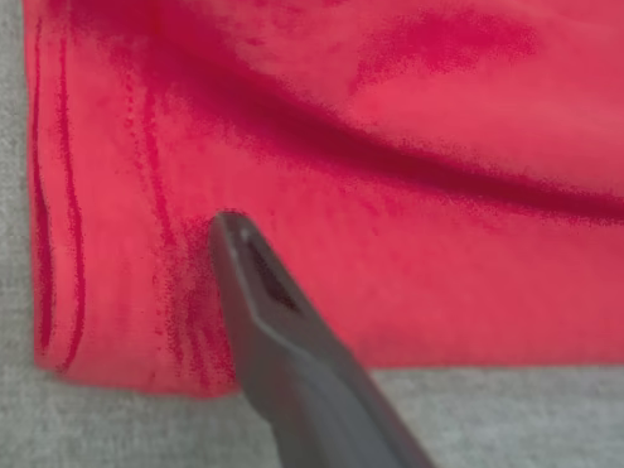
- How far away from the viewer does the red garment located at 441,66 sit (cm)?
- Approximately 13.3 centimeters.
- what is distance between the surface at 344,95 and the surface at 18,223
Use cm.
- Approximately 6.3 centimeters.
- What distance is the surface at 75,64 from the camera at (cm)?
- Approximately 10.8 centimeters.
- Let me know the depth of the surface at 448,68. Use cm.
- Approximately 13.4 centimeters.
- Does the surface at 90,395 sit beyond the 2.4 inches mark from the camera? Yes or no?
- Yes.
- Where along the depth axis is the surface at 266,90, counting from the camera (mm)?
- Approximately 116 millimeters.
